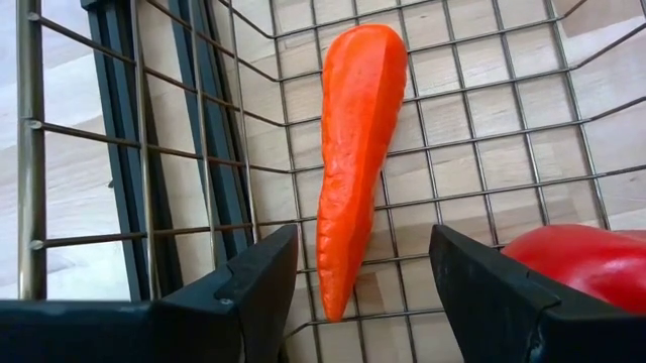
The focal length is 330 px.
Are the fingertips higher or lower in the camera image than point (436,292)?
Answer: In the camera image, the fingertips appear higher than point (436,292).
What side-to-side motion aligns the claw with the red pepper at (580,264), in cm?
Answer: That's 6.5 centimeters right.
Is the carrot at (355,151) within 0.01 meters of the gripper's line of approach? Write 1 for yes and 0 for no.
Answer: 0
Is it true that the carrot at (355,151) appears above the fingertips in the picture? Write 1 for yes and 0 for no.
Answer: 1.
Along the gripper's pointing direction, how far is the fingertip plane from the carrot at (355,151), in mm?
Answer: 39 millimeters ahead.
